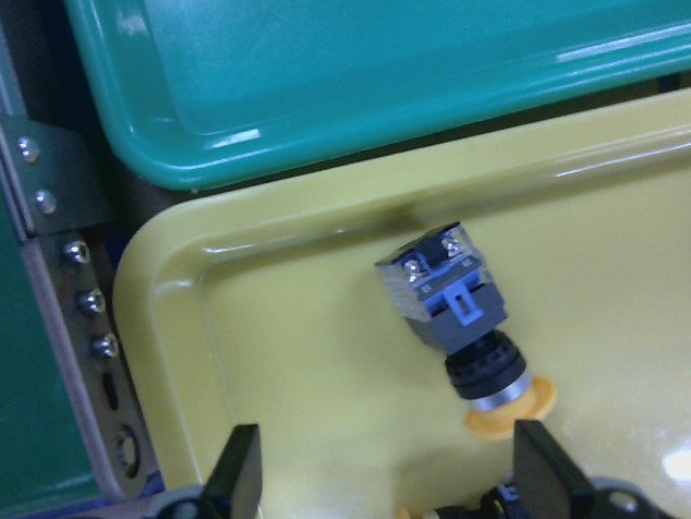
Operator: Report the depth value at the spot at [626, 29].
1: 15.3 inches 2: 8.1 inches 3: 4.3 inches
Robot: 2
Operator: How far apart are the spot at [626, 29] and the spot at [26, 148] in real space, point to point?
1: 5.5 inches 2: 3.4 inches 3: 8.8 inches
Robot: 3
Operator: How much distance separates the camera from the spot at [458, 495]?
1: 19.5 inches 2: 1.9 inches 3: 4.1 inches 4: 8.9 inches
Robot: 4
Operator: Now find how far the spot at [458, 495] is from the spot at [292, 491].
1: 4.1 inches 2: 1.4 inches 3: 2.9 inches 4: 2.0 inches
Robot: 3
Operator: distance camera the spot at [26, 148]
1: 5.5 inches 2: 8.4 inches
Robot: 1
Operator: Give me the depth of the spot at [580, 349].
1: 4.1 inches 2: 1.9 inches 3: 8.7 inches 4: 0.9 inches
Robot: 3
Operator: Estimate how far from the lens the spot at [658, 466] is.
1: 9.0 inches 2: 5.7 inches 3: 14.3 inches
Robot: 1
